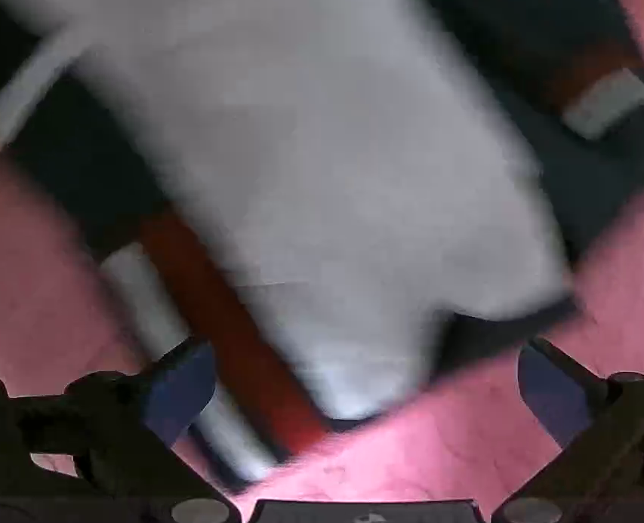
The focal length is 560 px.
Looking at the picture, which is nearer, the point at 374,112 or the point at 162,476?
the point at 162,476

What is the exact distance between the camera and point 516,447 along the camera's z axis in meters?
0.28

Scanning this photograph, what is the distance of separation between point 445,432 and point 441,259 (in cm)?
8.4

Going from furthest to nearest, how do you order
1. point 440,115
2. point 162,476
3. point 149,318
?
1. point 440,115
2. point 149,318
3. point 162,476

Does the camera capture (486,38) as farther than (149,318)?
Yes

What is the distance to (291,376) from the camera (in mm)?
227

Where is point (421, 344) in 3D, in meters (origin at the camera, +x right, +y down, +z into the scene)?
(0.044, 0.038, 0.256)

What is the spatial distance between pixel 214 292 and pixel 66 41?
0.392 ft

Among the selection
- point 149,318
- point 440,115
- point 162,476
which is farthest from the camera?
point 440,115

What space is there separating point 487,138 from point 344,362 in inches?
5.40

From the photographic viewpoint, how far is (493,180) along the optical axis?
27.8 centimetres

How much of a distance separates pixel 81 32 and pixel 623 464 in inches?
9.22

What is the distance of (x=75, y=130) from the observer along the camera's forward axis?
20.6 centimetres

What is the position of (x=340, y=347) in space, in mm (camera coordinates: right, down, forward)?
(8, 36, 236)

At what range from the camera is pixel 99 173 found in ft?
0.68

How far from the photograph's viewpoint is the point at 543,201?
0.30 m

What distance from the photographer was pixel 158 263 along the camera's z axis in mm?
212

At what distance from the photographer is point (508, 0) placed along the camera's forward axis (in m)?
0.32

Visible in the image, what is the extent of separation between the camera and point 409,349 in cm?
25.2

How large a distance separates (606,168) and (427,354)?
0.606 feet

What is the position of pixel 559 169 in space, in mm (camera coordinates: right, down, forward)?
(138, -53, 314)

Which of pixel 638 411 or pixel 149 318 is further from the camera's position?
pixel 149 318

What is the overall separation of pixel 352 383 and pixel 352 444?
0.03m
